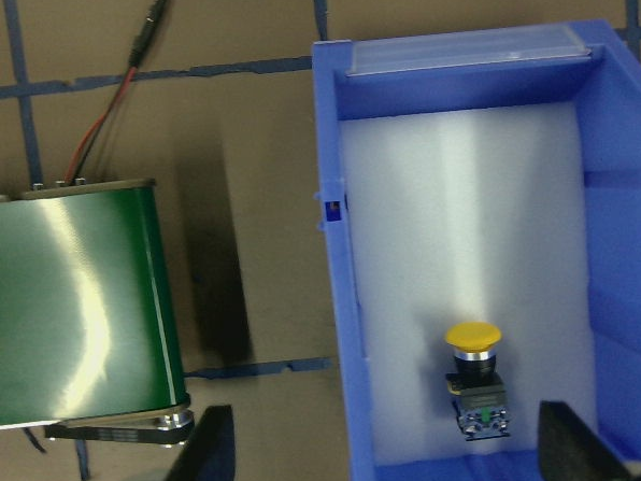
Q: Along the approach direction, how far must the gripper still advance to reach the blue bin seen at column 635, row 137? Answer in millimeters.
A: I'd say 155 mm.
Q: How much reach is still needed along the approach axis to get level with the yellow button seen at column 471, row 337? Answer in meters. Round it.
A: About 0.19 m, forward only.
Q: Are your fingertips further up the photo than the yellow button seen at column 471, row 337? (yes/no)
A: No.
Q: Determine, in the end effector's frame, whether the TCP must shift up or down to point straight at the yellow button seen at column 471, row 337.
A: Go down.
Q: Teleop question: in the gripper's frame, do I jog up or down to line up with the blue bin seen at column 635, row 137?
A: The gripper should go up.
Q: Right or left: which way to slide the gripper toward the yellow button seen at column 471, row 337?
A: Right, I think.
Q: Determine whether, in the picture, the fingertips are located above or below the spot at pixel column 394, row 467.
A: In the picture, the fingertips are above the spot at pixel column 394, row 467.
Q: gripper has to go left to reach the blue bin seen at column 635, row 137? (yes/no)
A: no
